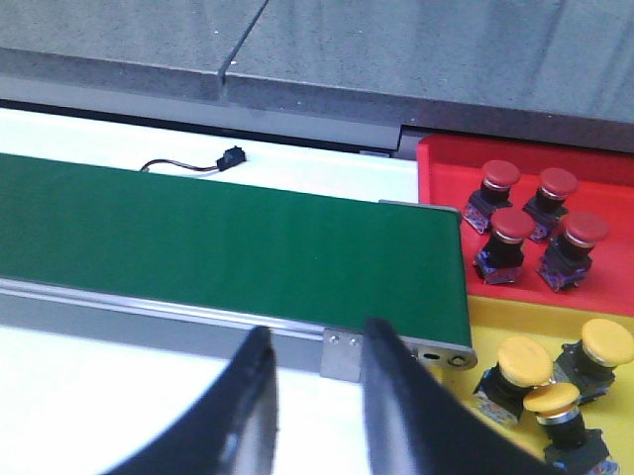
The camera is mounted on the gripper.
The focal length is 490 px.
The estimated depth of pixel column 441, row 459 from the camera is 6.2 cm.
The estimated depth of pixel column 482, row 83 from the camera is 59.5 cm.
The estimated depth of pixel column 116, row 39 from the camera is 63.6 cm.
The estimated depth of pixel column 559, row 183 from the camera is 49.1 cm.
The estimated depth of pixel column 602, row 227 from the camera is 44.6 cm.
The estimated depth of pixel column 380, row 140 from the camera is 63.8 cm.
